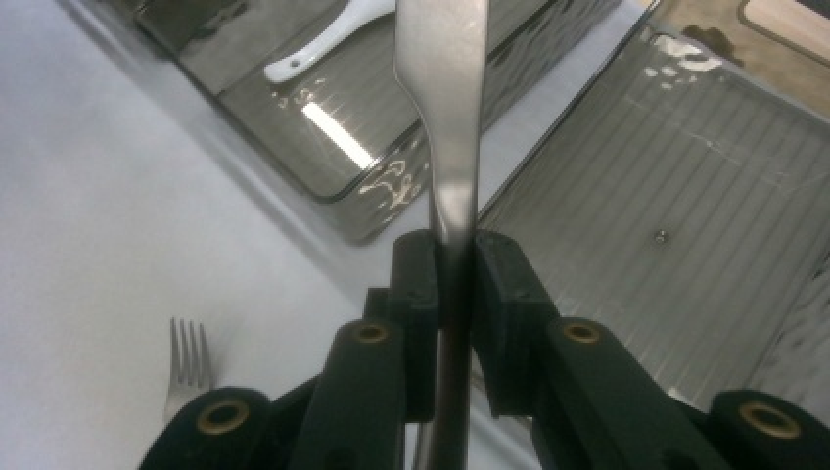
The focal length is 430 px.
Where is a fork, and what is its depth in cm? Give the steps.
Position in the image: (190, 376)
Opposite edges: (171, 370), (210, 373)
Apparent size = sqrt((210 - 171)^2 + (373 - 370)^2) = 39 px
Physical size: about 2.2 cm
Depth = focal length * physical size / apparent size = 430 * 2.2 / 39 = 24.3 cm
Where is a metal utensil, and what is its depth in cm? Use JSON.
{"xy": [306, 59], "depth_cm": 28.2}
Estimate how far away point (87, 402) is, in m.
0.231
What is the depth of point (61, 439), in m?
0.226
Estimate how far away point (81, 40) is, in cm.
30.7
